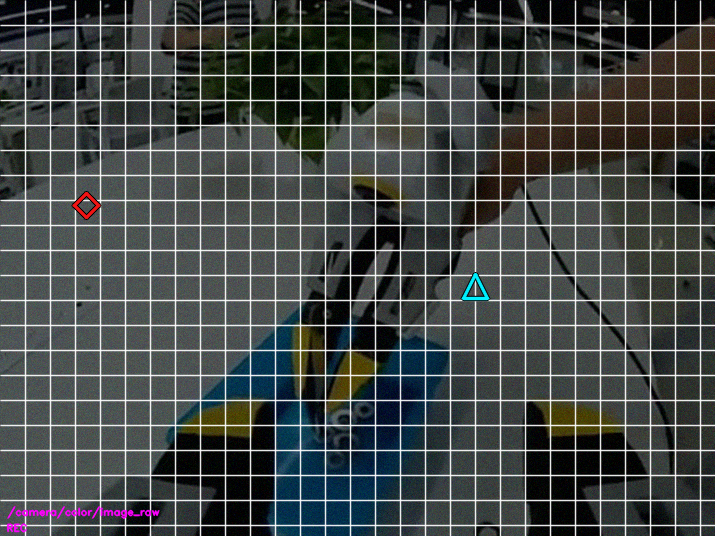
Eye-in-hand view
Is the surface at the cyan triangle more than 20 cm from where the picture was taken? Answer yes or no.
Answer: yes
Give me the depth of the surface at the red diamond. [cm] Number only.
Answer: 55.9
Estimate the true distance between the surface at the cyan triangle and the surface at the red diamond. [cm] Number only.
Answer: 68.2
